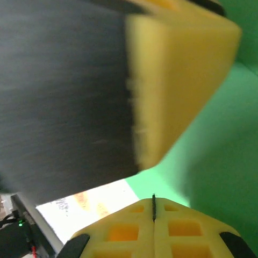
[request] From the tips of the fingers, how far is it to the blurred yellow block @ column 176, row 81? Use mm. Roughly is fine.
[reply] 72
